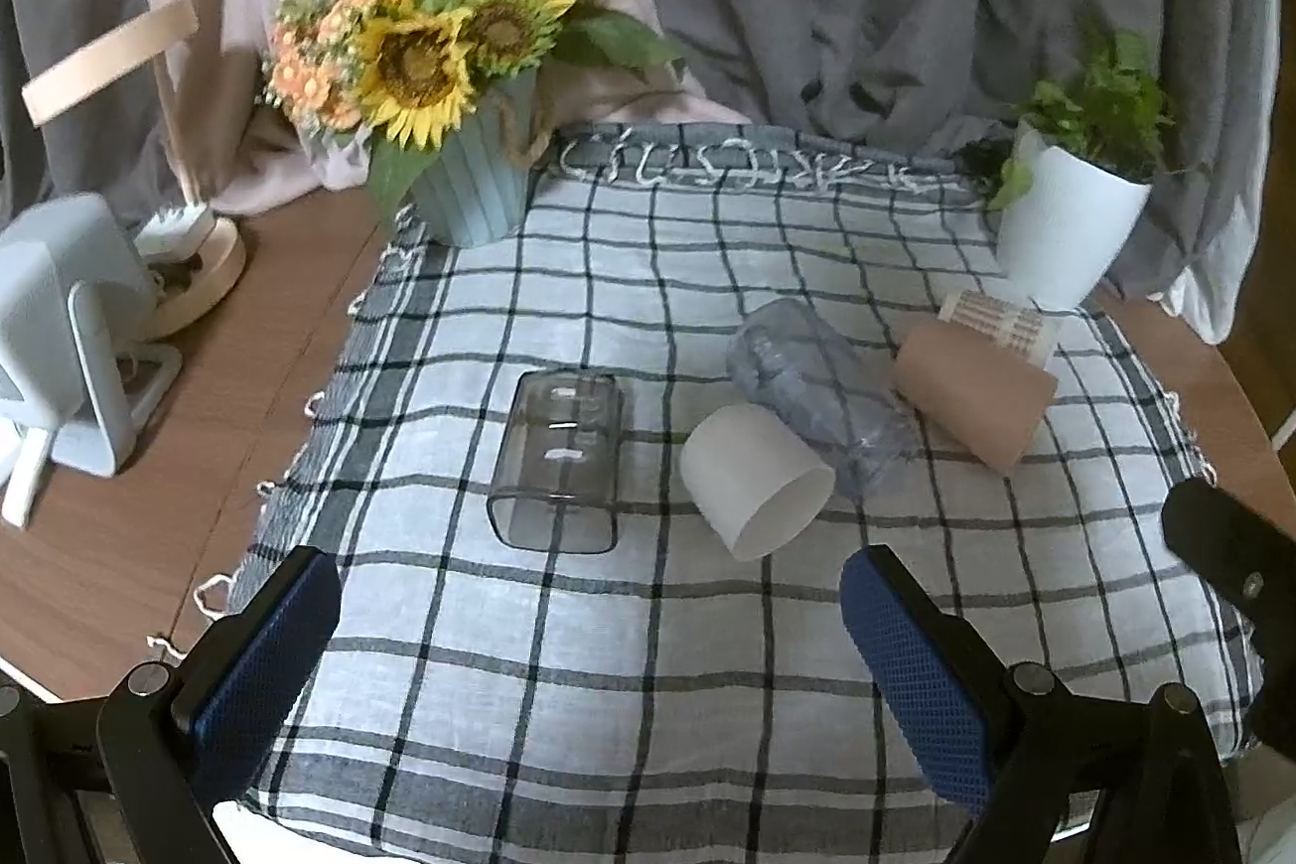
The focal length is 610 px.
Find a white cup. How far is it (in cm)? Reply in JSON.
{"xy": [754, 494], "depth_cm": 28.3}
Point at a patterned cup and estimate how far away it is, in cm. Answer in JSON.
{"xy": [1000, 320], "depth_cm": 36.7}
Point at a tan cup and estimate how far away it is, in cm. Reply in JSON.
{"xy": [975, 399], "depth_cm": 32.7}
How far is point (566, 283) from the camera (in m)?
0.497
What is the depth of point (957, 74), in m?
0.466
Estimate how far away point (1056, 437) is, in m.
0.358
